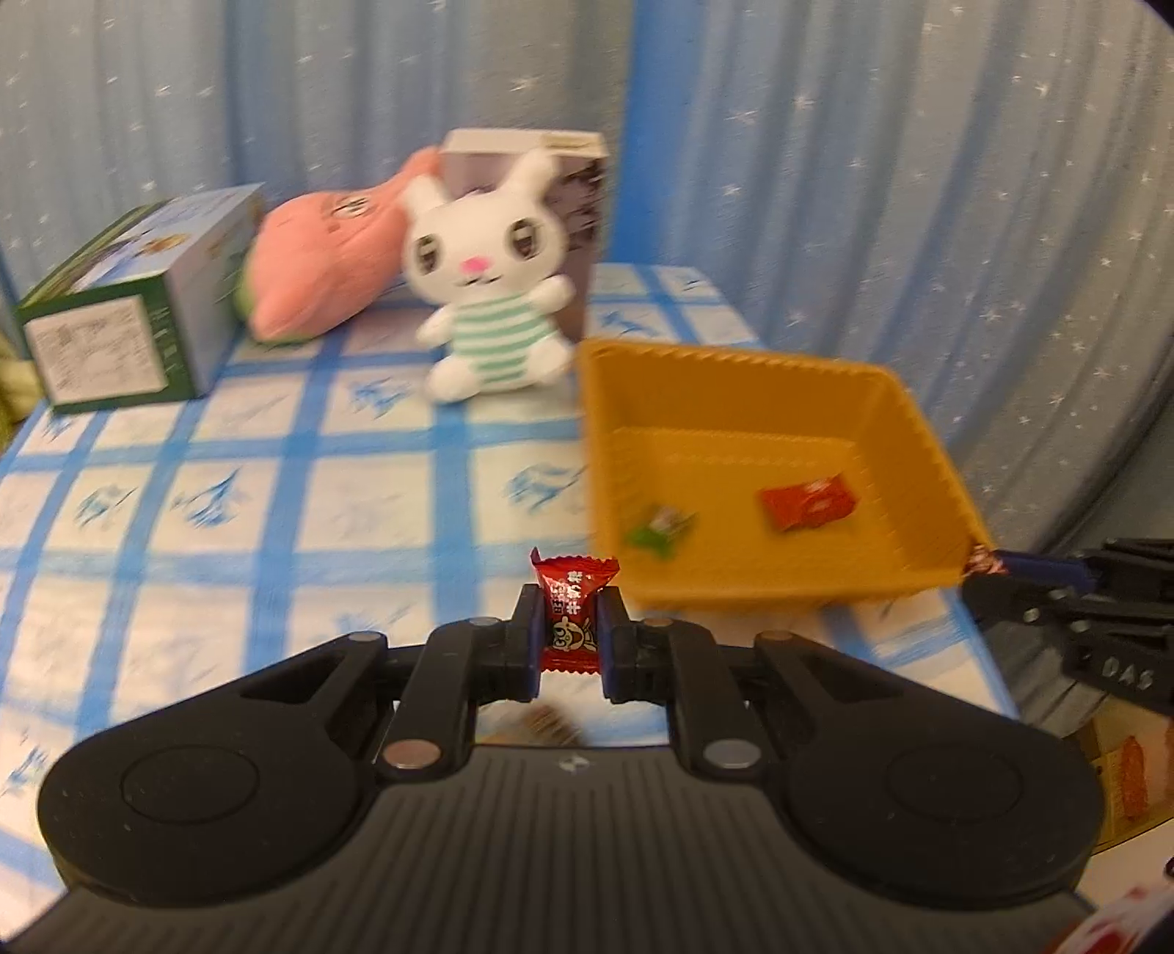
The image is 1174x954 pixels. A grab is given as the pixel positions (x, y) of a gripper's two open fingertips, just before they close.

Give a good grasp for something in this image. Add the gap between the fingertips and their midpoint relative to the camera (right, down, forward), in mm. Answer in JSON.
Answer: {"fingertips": [[751, 517], [851, 517]], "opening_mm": 87, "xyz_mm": [168, 38, 373]}

